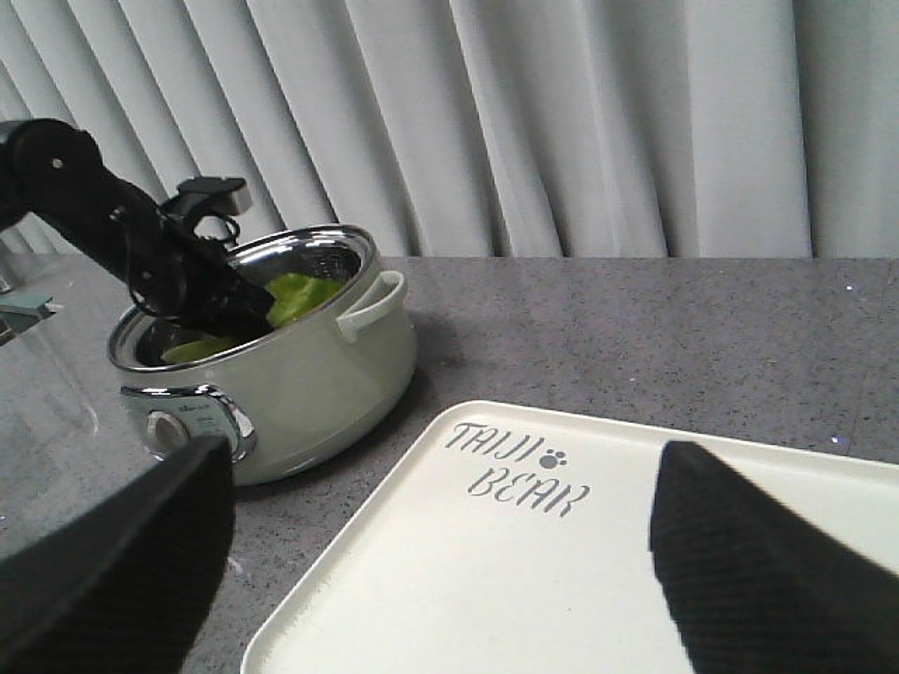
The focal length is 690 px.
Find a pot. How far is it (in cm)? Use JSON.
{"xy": [295, 393], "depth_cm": 52.4}
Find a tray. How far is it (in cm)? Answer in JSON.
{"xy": [472, 565], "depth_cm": 44.2}
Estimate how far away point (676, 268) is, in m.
0.715
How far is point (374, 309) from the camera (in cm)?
53.3
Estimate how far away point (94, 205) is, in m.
0.459
